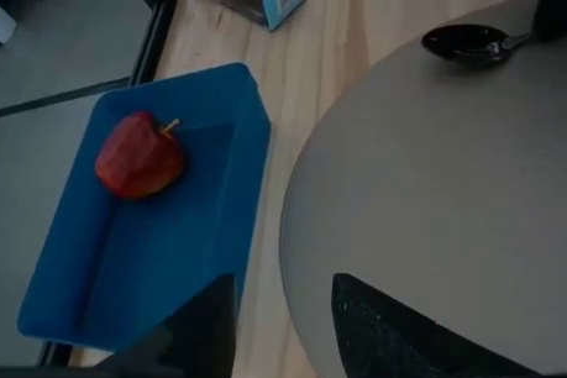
the red apple at (140, 156) horizontal side vs hand: Left.
lateral gap from the jaws to the blue tray at (147, 211): Left: 12 centimetres.
approach-axis distance from the gripper tips to the red apple at (140, 156): 28 centimetres.
axial distance tip to the blue tray at (147, 211): 30 centimetres.
